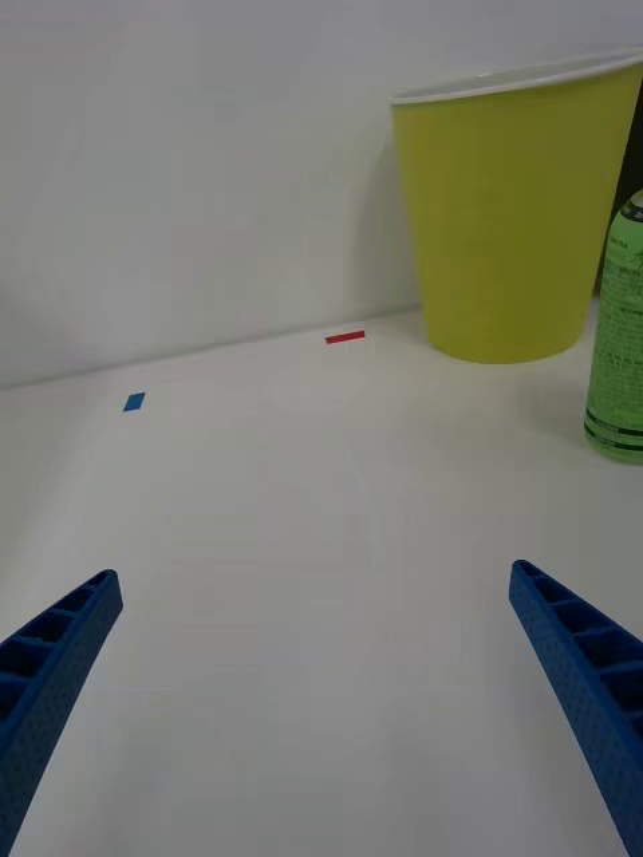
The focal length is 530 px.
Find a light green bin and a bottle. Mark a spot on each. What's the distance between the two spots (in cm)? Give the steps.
Light green bin: pixel (511, 214), depth ≈ 41.3 cm
Bottle: pixel (619, 335), depth ≈ 32.0 cm
Difference across the image ≈ 11.7 cm
Depth difference = 41.3 − 32.0 = 9.3 cm
Distance = √(difference across the image² + depth difference²) = √(11.7² + 9.3²) = 14.9 cm
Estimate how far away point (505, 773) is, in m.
0.21
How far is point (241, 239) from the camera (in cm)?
57.9
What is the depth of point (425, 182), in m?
0.43
